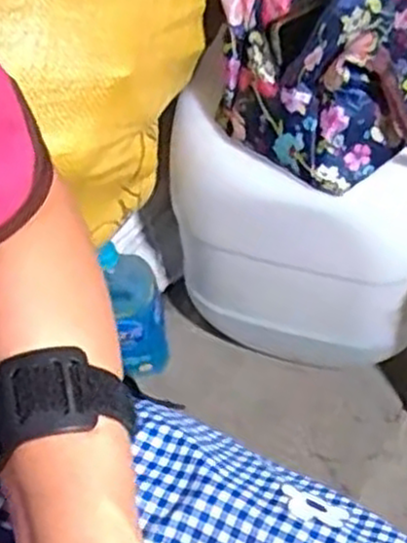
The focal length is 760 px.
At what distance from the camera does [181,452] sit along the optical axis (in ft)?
1.361

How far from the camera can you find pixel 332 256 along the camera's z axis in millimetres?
698

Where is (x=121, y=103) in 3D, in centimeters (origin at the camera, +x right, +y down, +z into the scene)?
(-6.2, -12.9, 60.5)

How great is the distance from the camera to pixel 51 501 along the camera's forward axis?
27.2 centimetres

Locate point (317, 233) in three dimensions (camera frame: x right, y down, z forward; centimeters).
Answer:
(10.4, -3.4, 68.0)

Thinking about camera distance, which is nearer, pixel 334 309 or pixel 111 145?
pixel 111 145

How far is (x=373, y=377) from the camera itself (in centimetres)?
87.1

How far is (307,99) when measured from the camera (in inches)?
23.90

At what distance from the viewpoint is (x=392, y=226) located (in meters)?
0.658

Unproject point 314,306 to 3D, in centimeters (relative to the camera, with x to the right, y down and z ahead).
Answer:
(11.6, 3.6, 77.5)

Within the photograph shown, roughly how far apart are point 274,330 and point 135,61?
35.4 cm

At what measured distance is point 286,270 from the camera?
740 mm

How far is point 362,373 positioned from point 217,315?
0.184m

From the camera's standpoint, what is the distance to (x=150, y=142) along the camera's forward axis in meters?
0.674

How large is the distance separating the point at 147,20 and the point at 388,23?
18.3cm

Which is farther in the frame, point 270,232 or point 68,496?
point 270,232

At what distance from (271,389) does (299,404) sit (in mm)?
39

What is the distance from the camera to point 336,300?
75.3cm

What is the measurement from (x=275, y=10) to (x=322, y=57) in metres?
0.072

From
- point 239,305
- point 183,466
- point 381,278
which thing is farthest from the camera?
point 239,305

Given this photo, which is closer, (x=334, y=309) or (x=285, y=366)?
(x=334, y=309)

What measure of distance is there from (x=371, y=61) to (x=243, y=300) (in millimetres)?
320

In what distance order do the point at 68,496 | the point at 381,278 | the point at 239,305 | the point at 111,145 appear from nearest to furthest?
1. the point at 68,496
2. the point at 111,145
3. the point at 381,278
4. the point at 239,305
